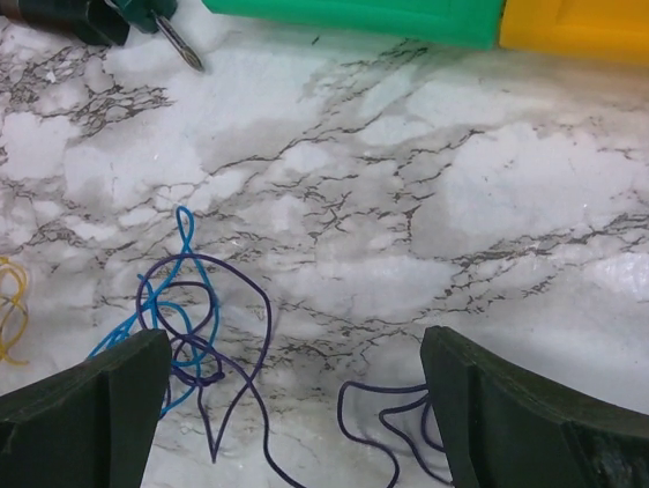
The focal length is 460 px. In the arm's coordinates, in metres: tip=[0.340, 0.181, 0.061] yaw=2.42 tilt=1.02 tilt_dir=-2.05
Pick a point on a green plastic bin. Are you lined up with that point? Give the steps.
Green plastic bin: pixel (452, 22)
Where the gripper would land if lowered vertically: (339, 336)
Error right in the image ≈ 0.053 m
Error up in the image ≈ 0.103 m
Image right, in the arm's axes = (cos(yaw), sin(yaw)) = (cos(2.42), sin(2.42)) = (-0.751, 0.661)
Image up, in the arm's axes = (-sin(yaw), cos(yaw)) = (-0.661, -0.751)
Move = error right × image right + error up × image up = 0.053 × (-0.751, 0.661) + 0.103 × (-0.661, -0.751) = (-0.108, -0.042) m
New position = tip + move = (0.340, 0.181) + (-0.108, -0.042) = (0.232, 0.139) m
Distance to move = √((-0.108)² + (-0.042)²) = 0.116 m
Lined up (within 0.02 m)? 0.116 ≥ 0.02, so no
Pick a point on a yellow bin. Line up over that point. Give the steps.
Yellow bin: pixel (636, 31)
Where the gripper would land if lowered vertically: (339, 336)
Error right in the image ≈ 0.103 m
Error up in the image ≈ 0.087 m
Image right, in the arm's axes = (cos(yaw), sin(yaw)) = (cos(2.42), sin(2.42)) = (-0.751, 0.661)
Image up, in the arm's axes = (-sin(yaw), cos(yaw)) = (-0.661, -0.751)
Move = error right × image right + error up × image up = 0.103 × (-0.751, 0.661) + 0.087 × (-0.661, -0.751) = (-0.135, 0.003) m
New position = tip + move = (0.340, 0.181) + (-0.135, 0.003) = (0.205, 0.184) m
Distance to move = √((-0.135)² + 0.003²) = 0.135 m
Lined up before moving (within 0.02 m)? 0.135 ≥ 0.02, so no
